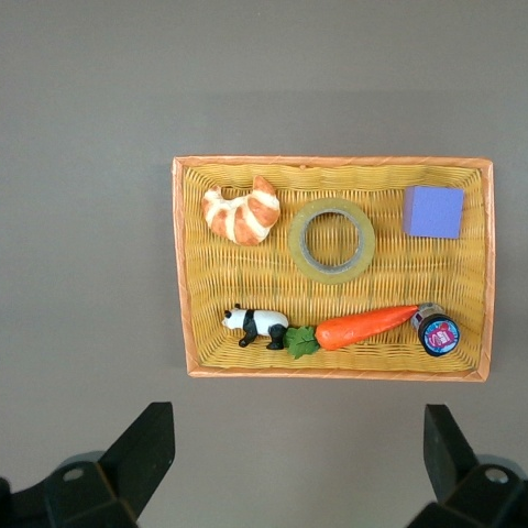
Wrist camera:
To point directly at the tape, which way does the arm need to shift in the wrist camera view, upward or downward? up
Give the lateral move that would center the gripper on the tape. Report lengths in centimetres. 1.0 to the right
Depth reading at the tape, in centimetres? 56.2
